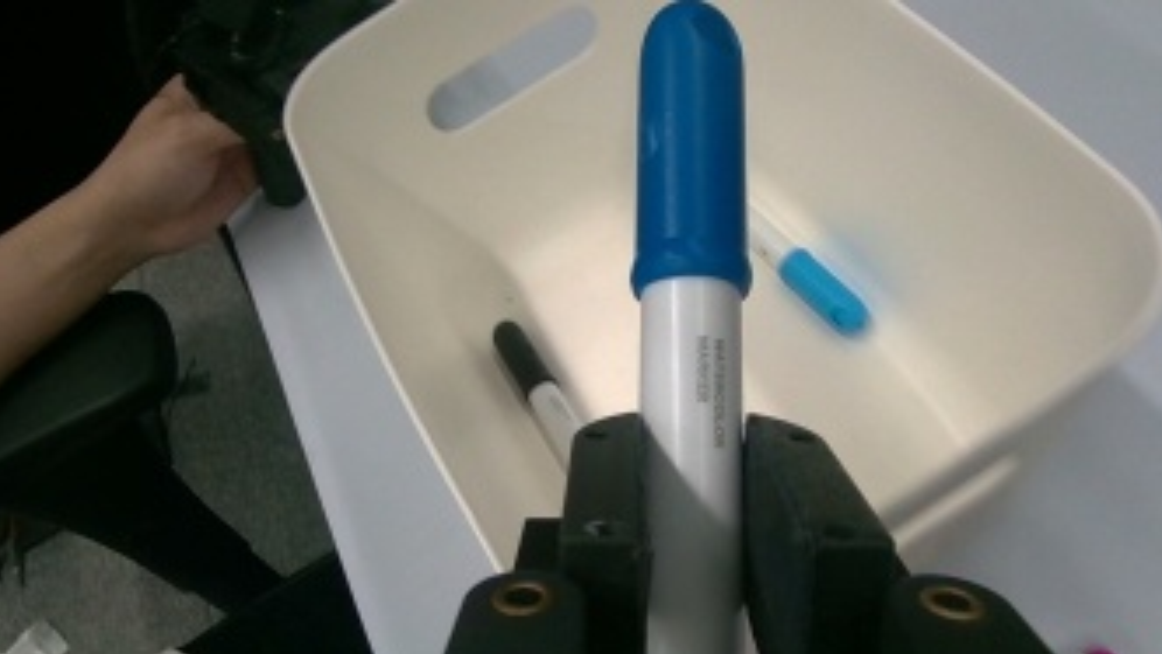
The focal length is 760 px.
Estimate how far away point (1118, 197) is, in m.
0.183
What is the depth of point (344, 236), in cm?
25.3
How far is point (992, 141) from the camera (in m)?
0.225
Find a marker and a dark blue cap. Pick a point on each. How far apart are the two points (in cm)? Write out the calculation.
Marker: pixel (691, 267), depth ≈ 10.4 cm
Dark blue cap: pixel (691, 120), depth ≈ 11.1 cm
Offset across the image ≈ 2.3 cm
Depth offset = 11.1 - 10.4 = 0.7 cm
Total distance = √(offset across the image² + depth offset²) = √(2.3² + 0.7²) = 2.4 cm
